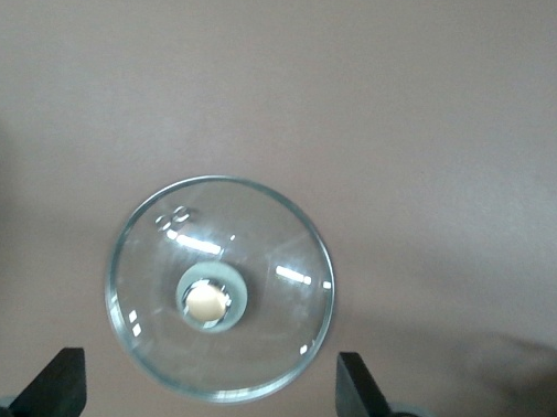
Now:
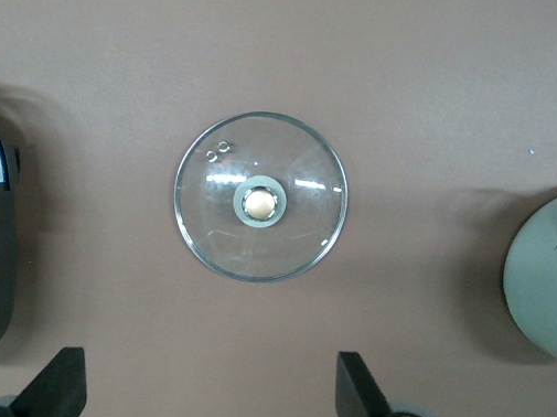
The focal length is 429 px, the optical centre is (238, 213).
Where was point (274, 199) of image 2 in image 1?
[226, 299]
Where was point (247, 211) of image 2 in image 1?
[188, 308]
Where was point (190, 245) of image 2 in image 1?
[116, 329]
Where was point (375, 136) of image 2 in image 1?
[386, 239]
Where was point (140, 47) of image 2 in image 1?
[107, 68]
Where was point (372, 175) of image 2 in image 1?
[372, 290]
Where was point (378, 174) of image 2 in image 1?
[381, 290]
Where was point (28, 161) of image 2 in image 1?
out of view
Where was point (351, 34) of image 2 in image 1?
[377, 101]
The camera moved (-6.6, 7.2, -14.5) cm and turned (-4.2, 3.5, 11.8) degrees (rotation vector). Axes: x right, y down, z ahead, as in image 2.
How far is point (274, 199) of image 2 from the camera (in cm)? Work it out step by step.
In image 1: (226, 299)
Lens distortion: small
With the camera's turn undone = (226, 299) rotated by (4.2, -3.5, -11.8) degrees = (215, 270)
Parallax in y = 270 - 199 = 71 px
Pixels from centre = 270 - 213 = 57 px
Depth = (focal length · move down - pixels from centre · move ahead) / parallax = (429 · 7.2 - 57 · (-14.5)) / 71 = (3088.8 - (-826.5)) / 71 = 3915.3 / 71 = 55.1 cm
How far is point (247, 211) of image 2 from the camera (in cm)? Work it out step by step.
In image 1: (188, 308)
Lens distortion: small
With the camera's turn undone = (188, 308) rotated by (4.2, -3.5, -11.8) degrees = (180, 287)
Parallax in y = 287 - 211 = 76 px
Pixels from centre = 287 - 213 = 74 px
Depth = (focal length · move down - pixels from centre · move ahead) / parallax = (429 · 7.2 - 74 · (-14.5)) / 76 = (3088.8 - (-1073)) / 76 = 4161.8 / 76 = 54.8 cm
